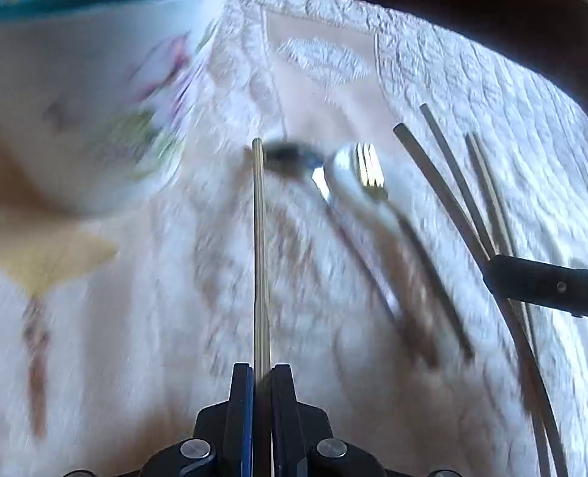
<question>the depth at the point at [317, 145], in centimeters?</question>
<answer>23.2 cm from the camera.</answer>
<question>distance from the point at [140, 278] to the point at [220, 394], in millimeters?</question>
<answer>Looks like 61 mm.</answer>
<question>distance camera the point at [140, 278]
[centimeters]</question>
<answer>About 15.2 cm from the camera.</answer>
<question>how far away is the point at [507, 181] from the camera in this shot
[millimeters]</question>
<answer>Roughly 288 mm.</answer>
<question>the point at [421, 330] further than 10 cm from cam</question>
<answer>Yes</answer>
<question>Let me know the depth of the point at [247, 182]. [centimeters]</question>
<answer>The point at [247, 182] sits about 20.0 cm away.</answer>
